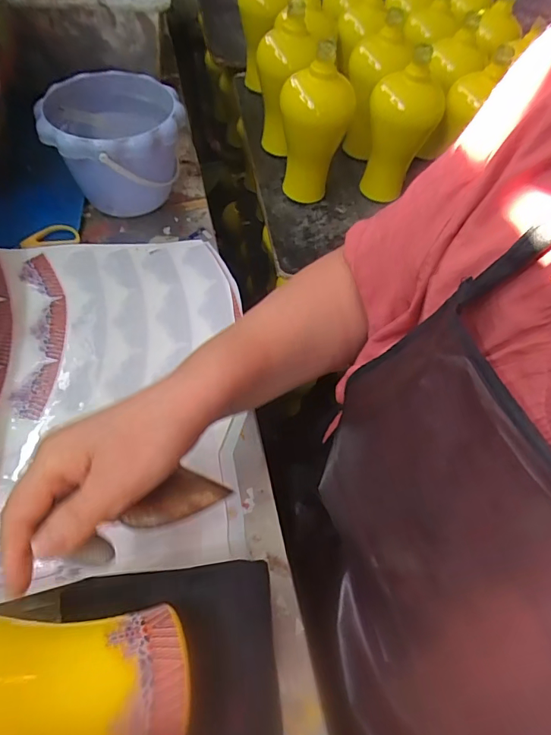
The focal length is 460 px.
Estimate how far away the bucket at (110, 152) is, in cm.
54.4
